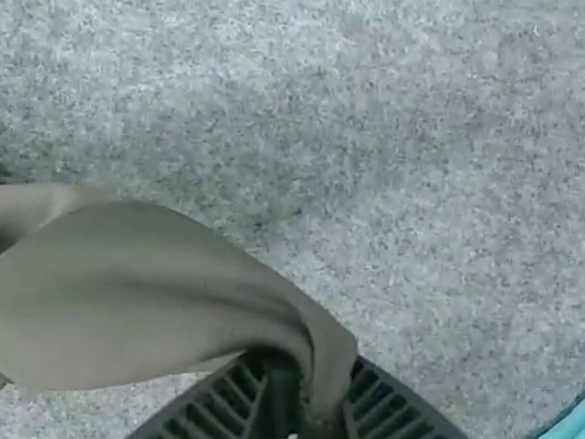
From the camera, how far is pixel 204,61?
283mm
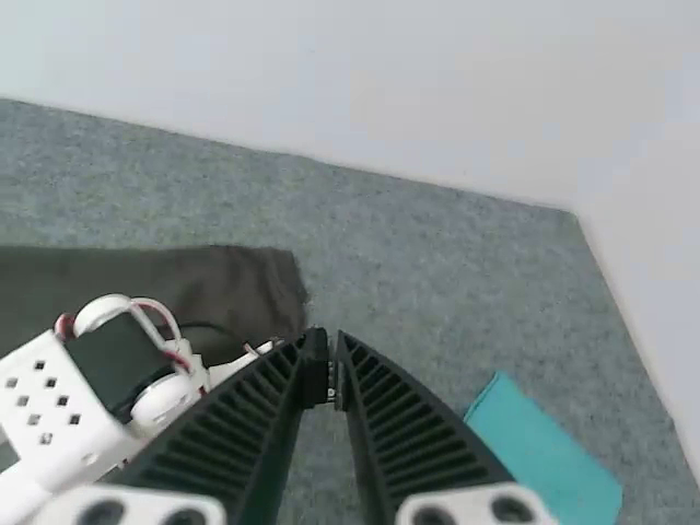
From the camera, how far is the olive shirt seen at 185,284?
434mm
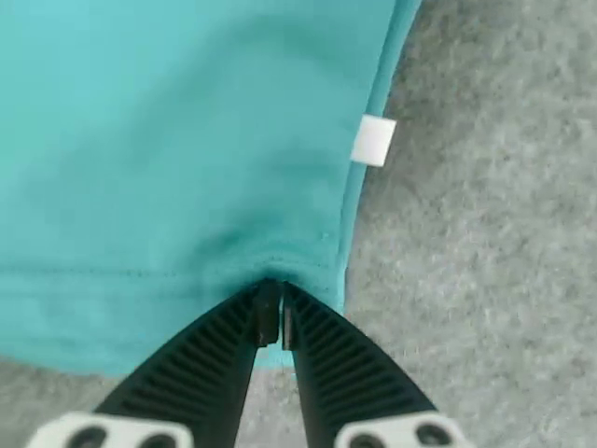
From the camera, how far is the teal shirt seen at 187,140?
121mm
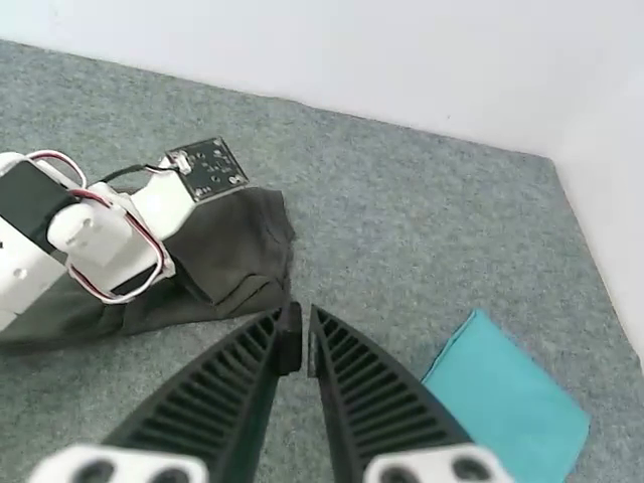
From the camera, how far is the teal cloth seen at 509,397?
408mm
